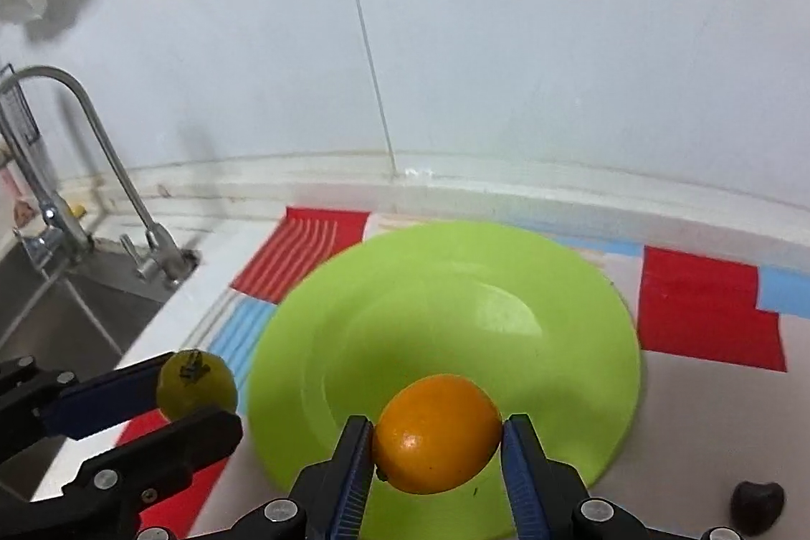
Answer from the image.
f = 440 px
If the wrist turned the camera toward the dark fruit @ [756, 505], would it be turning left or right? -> right
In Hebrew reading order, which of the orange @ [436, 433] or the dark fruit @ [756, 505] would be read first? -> the dark fruit
